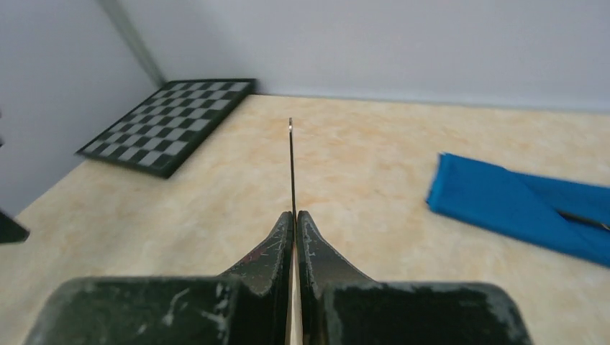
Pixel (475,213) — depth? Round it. 34 cm
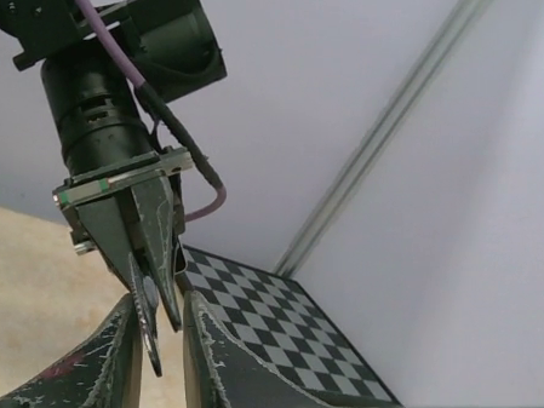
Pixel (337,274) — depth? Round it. 96 cm
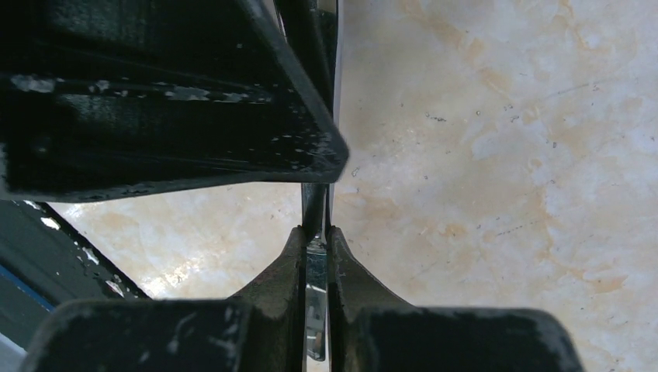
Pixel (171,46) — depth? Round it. 7 cm
